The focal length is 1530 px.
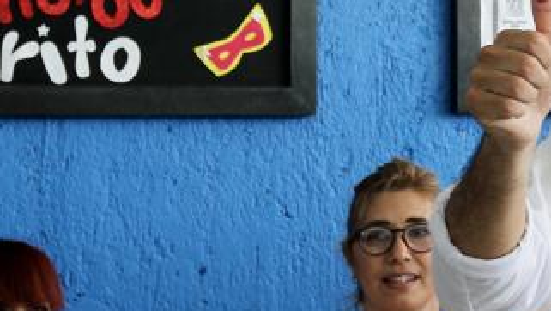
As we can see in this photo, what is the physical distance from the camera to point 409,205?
250cm

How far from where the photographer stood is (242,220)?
9.35ft

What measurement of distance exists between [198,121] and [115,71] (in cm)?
17

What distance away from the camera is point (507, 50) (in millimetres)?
1189

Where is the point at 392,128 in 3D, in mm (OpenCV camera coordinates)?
(222, -52, 2905)

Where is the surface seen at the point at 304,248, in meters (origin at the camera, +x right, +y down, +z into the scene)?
(0.05, 0.17, 2.88)

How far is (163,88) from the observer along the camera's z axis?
9.15 ft

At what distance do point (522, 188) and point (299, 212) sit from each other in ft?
5.42

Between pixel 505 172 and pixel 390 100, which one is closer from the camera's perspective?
pixel 505 172

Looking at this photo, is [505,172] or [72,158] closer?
[505,172]

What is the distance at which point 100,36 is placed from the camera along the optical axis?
278cm

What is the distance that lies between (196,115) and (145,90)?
0.11 metres

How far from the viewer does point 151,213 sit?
2.82 metres

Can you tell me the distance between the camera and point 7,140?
2.76 metres

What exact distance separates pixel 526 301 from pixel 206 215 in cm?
159

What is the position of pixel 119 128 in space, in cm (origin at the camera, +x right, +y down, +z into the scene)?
(-28, -5, 280)

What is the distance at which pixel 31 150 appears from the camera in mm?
2765

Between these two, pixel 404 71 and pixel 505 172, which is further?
pixel 404 71

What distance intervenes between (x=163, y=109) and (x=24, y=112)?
243 millimetres

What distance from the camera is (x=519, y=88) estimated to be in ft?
3.85

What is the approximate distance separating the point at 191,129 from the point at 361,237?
47cm
